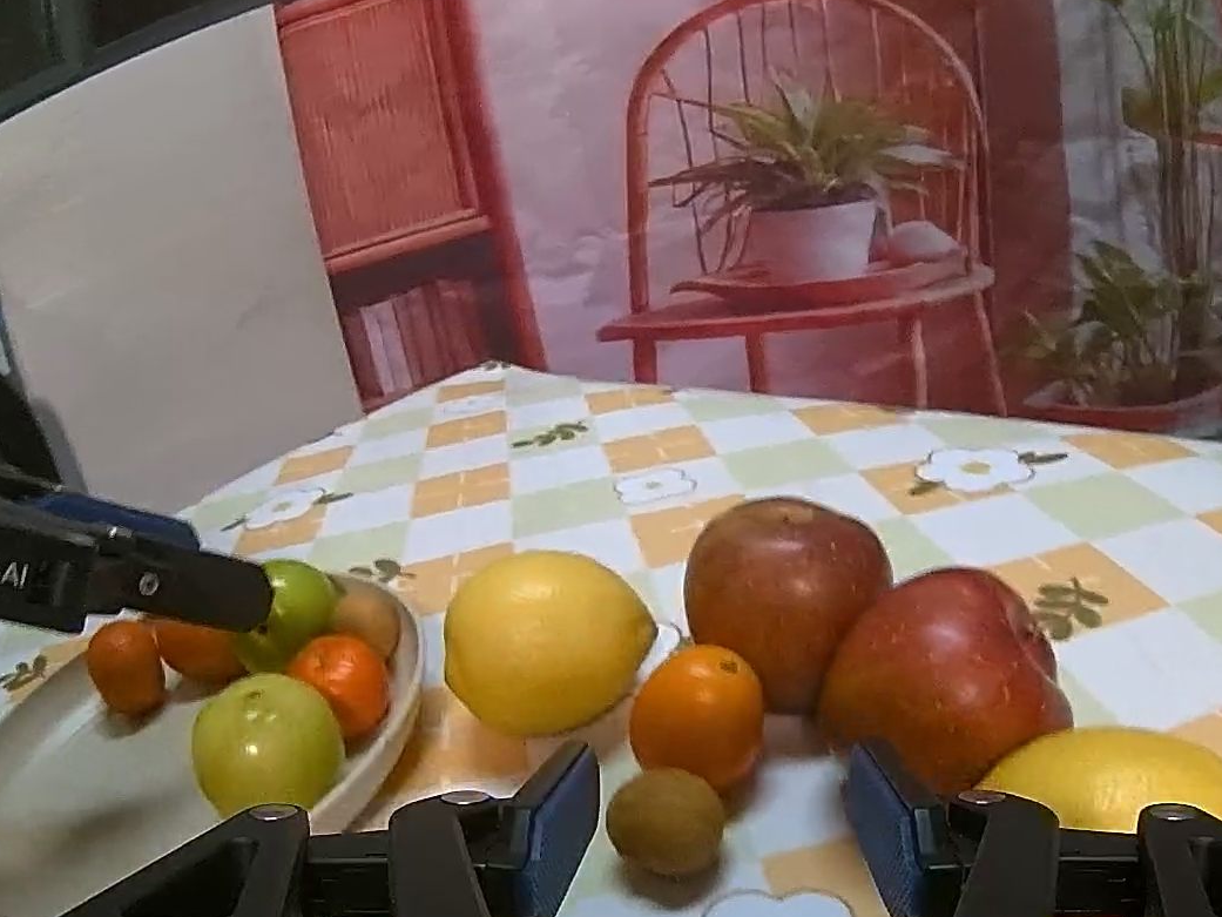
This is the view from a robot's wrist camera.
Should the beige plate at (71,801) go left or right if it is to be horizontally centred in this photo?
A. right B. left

A. right

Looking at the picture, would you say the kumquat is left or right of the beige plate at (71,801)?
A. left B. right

B. right

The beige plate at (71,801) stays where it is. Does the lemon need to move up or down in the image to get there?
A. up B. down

B. down

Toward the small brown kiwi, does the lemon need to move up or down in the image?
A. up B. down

B. down

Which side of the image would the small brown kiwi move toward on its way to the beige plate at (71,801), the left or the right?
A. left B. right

A. left

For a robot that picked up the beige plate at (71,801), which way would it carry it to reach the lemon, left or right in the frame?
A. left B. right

B. right

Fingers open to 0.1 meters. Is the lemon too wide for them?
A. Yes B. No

B. No

